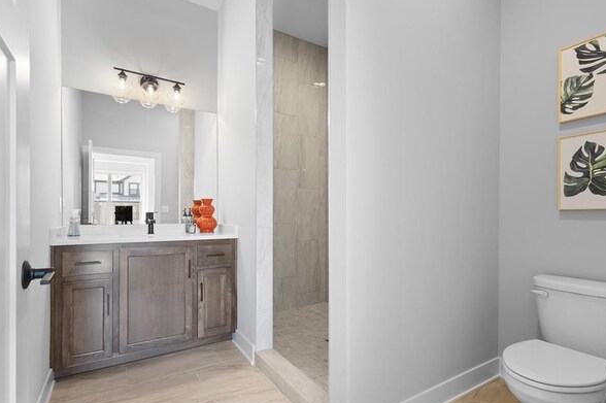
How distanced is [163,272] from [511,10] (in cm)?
290

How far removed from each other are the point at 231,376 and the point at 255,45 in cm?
227

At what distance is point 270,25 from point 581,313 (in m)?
2.58

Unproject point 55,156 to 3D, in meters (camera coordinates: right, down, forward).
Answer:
(-1.66, -0.30, 2.15)

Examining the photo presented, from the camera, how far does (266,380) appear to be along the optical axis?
2030 millimetres

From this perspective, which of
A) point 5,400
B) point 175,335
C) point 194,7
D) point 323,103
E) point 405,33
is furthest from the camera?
point 323,103

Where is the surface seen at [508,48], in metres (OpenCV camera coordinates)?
(1.31, -0.97, 2.11)

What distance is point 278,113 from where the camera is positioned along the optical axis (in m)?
3.33

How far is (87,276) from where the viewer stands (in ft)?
6.73

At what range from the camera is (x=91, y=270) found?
206cm

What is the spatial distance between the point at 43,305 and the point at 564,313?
2.76 meters

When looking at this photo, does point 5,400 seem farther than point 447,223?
No

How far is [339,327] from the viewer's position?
58.1 inches

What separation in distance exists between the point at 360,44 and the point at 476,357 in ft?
6.23

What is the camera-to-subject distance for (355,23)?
146 cm

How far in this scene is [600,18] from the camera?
1.74 m

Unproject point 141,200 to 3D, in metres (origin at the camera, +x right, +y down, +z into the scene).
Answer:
(-1.35, -0.01, 2.70)

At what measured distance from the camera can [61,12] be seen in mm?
2448

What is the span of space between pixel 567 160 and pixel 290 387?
2.01 m

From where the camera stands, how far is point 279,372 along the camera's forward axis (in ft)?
6.41

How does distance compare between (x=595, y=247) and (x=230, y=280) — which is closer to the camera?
(x=595, y=247)

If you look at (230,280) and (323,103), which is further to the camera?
(323,103)

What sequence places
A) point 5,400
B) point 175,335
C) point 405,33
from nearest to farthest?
1. point 5,400
2. point 405,33
3. point 175,335
